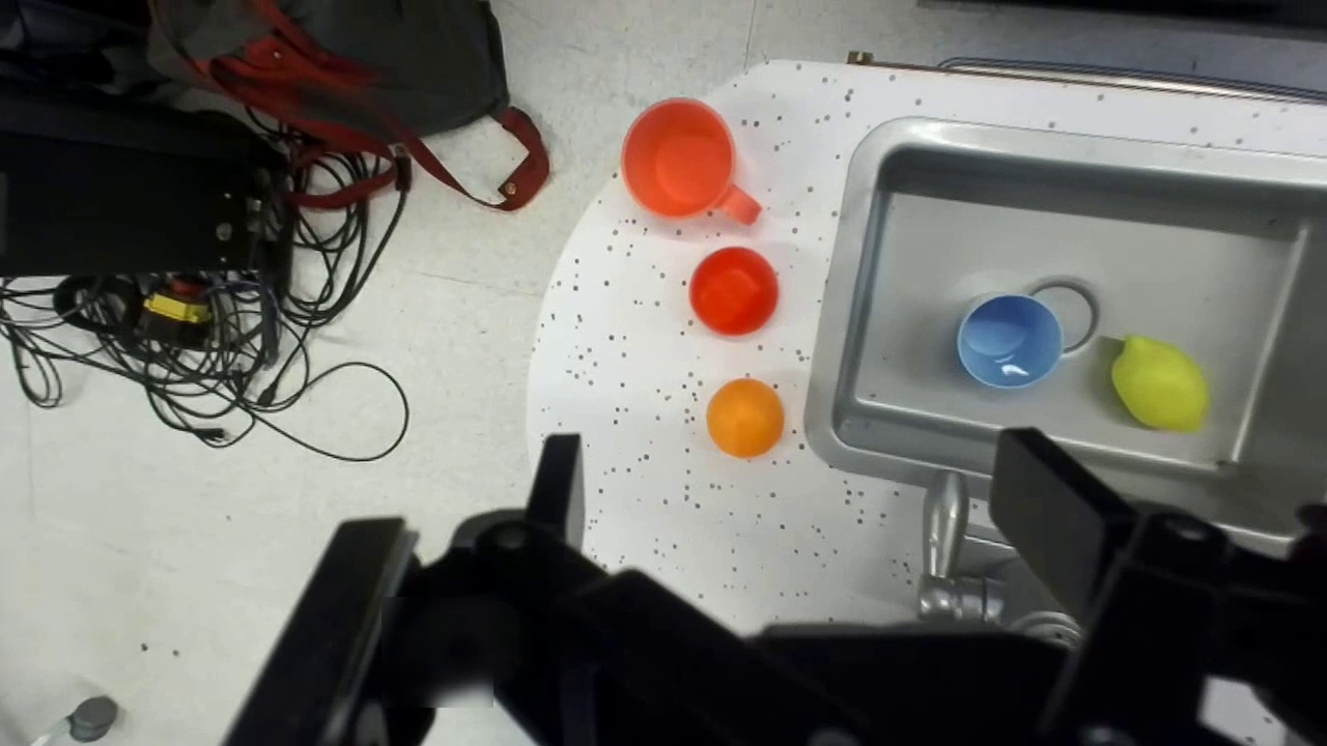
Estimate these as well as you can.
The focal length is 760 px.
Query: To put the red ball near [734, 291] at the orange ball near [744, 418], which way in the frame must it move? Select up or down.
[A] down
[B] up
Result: A
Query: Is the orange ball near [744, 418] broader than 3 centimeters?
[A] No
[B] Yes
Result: B
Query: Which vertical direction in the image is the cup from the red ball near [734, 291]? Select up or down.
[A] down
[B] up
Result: B
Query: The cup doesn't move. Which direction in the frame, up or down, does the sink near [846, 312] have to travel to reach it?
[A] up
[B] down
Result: A
